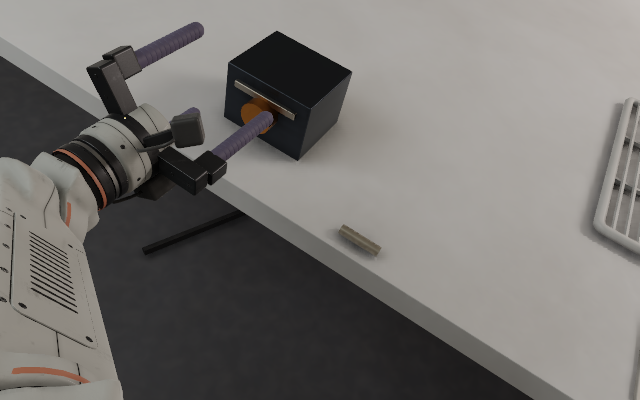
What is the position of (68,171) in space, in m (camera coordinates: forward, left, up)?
(0.401, 0.205, 0.023)

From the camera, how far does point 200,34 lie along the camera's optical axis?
1.673ft

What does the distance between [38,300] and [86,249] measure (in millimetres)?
1313

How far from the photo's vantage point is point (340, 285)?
1530 mm

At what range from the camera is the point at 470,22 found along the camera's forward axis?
1218mm

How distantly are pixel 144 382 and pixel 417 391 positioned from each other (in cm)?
72.6

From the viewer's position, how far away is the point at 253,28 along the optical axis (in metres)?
1.003

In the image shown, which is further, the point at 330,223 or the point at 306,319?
the point at 306,319

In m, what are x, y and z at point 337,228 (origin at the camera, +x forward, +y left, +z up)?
(0.722, -0.026, -0.042)

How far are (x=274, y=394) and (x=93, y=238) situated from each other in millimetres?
698

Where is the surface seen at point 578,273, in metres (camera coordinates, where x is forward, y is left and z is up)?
(0.765, -0.401, -0.114)

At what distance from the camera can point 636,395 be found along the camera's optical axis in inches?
25.26

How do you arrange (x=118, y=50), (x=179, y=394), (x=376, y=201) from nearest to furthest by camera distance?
(x=118, y=50)
(x=376, y=201)
(x=179, y=394)

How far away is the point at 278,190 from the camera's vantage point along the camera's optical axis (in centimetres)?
74.4

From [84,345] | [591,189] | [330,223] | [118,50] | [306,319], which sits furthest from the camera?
[306,319]

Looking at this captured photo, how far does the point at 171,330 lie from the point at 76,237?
1037 mm

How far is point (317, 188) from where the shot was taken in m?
0.763

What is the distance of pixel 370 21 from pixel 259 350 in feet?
2.928

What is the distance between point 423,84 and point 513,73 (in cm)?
25.0

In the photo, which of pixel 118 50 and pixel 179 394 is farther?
pixel 179 394

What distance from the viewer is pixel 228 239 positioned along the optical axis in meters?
1.551

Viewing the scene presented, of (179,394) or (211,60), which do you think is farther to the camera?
(179,394)

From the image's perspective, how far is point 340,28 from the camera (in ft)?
3.521
